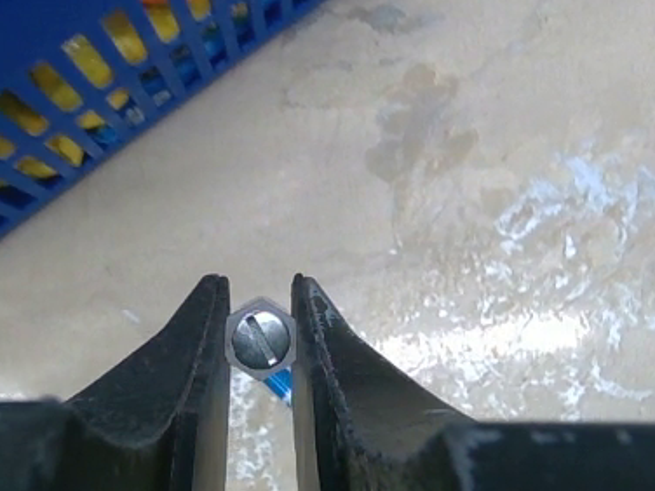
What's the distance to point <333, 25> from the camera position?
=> roughly 31.8 centimeters
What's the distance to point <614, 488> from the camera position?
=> roughly 3.4 centimeters
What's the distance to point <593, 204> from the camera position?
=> roughly 28.6 centimeters
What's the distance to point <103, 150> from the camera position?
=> roughly 29.4 centimeters
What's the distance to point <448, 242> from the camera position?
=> roughly 28.7 centimeters
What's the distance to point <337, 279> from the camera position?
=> roughly 28.6 centimeters
